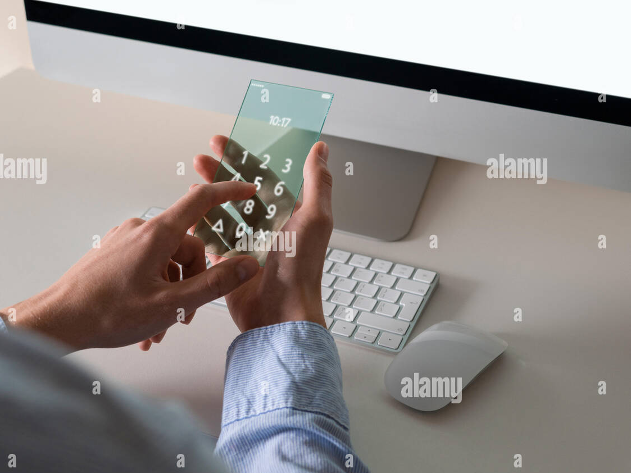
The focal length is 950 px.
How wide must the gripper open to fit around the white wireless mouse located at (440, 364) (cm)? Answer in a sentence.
That'd be about 6.1 cm.
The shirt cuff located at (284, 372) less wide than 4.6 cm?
No
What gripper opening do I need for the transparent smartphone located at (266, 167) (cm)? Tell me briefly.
About 6.9 cm across.
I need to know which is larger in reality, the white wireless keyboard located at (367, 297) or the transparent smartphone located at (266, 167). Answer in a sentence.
That's the white wireless keyboard.
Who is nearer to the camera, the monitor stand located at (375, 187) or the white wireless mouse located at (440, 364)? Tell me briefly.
the white wireless mouse
